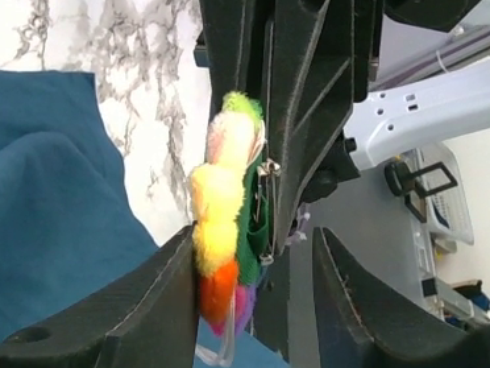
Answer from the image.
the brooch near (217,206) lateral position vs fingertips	0.3 inches left.
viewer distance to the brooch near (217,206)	5.0 inches.
